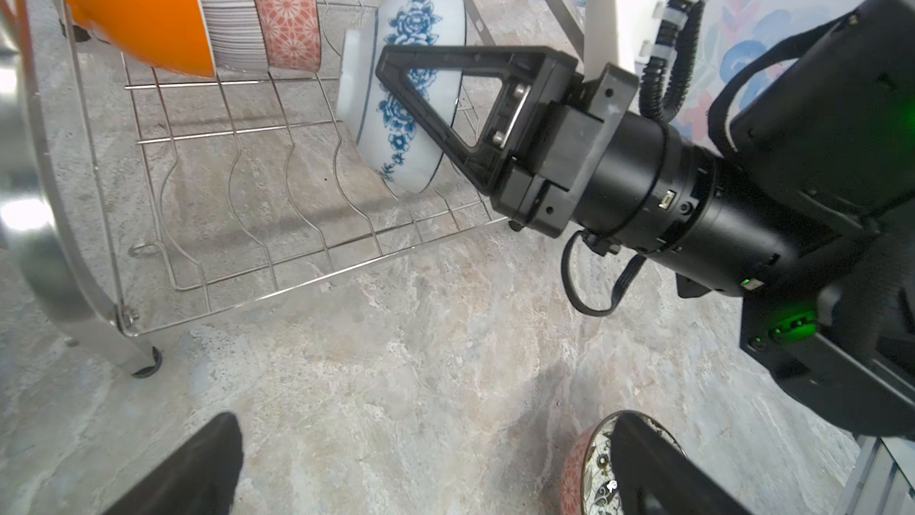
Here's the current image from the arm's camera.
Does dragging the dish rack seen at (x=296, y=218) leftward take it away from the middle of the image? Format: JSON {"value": "yes"}
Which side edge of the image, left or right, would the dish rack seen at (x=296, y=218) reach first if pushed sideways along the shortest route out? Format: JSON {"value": "left"}
